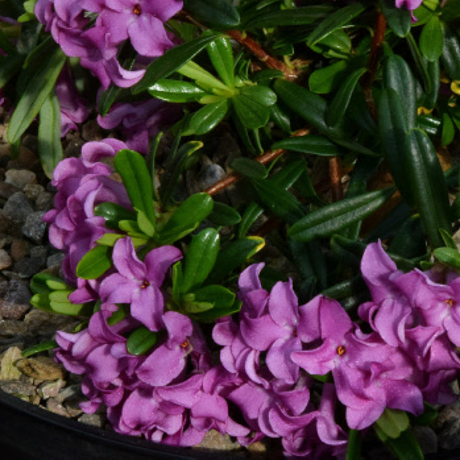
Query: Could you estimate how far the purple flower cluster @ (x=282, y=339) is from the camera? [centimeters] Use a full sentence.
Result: The purple flower cluster @ (x=282, y=339) is at a depth of 28.7 cm.
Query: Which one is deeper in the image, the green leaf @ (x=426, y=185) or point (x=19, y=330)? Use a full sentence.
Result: Between the green leaf @ (x=426, y=185) and point (x=19, y=330), the one that lies farther from the camera is point (x=19, y=330).
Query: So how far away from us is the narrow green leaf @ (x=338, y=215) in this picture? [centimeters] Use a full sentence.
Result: The narrow green leaf @ (x=338, y=215) sits 29.8 cm from the camera.
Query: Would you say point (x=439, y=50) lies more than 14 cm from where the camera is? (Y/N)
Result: Y
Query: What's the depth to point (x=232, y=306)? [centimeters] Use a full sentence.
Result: Point (x=232, y=306) is at a depth of 28.8 cm.
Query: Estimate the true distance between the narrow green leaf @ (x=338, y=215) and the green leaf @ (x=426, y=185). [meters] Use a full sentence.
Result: The vector from the narrow green leaf @ (x=338, y=215) to the green leaf @ (x=426, y=185) has a length of 0.020 m.
